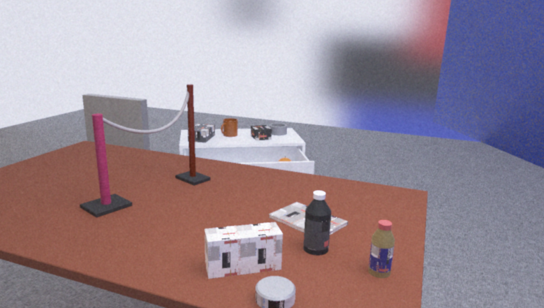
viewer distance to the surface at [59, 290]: 206 centimetres.
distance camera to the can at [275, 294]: 86 centimetres.
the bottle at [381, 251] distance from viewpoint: 97 centimetres.
